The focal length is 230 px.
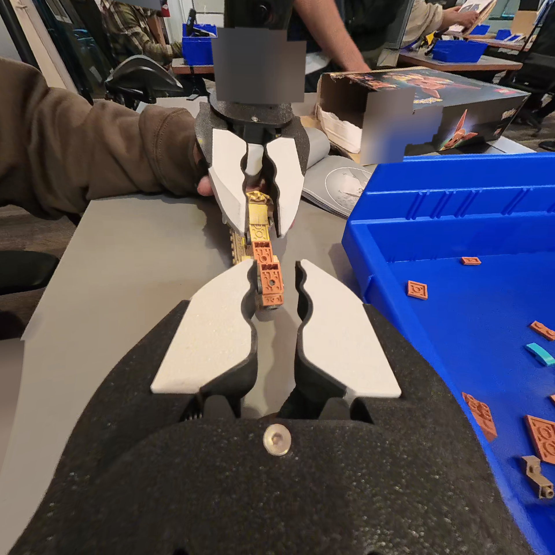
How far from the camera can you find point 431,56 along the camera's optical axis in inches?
72.61

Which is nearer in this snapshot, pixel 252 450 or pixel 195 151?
pixel 252 450

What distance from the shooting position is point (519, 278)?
0.232 metres

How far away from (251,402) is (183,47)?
6.083 feet

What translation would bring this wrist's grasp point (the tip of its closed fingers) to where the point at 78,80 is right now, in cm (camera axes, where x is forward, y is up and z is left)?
(242.8, 216.5, 219.5)

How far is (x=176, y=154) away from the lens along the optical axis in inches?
10.81

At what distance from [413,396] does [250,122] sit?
0.216 m

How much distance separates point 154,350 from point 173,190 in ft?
0.936

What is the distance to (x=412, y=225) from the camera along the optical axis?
211 mm

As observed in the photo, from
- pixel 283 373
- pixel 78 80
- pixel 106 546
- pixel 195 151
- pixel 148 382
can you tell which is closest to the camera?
pixel 106 546

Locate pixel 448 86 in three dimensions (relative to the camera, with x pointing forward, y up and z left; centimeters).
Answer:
(43.9, 36.1, -32.2)

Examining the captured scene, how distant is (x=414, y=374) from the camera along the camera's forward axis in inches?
2.69

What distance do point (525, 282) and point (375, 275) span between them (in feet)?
0.602

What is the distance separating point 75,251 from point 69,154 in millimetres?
124

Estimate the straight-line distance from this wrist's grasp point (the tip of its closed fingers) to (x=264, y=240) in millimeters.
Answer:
43

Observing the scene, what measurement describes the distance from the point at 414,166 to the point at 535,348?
0.550 ft

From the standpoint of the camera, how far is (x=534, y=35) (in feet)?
8.803

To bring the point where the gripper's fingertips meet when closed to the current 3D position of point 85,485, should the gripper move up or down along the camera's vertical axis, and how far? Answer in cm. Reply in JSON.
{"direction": "down", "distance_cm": 4.9}

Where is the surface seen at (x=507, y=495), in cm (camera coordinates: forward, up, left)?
(9.2, -8.6, -9.1)

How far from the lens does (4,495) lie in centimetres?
12.6

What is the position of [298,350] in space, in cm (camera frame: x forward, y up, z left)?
(7.5, -2.3, -0.7)

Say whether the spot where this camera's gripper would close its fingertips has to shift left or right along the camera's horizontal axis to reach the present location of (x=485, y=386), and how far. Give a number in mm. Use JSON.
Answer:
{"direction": "right", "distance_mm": 148}

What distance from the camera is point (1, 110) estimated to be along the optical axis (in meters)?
0.241

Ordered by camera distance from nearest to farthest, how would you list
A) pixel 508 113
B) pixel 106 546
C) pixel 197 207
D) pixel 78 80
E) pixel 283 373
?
1. pixel 106 546
2. pixel 283 373
3. pixel 197 207
4. pixel 508 113
5. pixel 78 80

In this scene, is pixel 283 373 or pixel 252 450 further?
pixel 283 373

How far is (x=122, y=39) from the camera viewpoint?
4.742 ft

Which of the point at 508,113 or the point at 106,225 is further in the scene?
the point at 508,113
